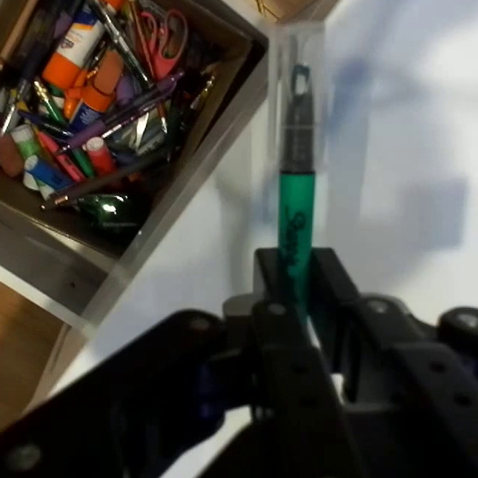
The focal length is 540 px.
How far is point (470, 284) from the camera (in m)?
0.218
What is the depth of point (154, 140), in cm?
52.2
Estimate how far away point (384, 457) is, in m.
0.084
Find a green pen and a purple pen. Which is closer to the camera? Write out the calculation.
Green pen: at (297, 49), depth ≈ 15.3 cm
Purple pen: at (149, 99), depth ≈ 50.5 cm
Depths: 15.3 < 50.5
Closer to the camera: green pen
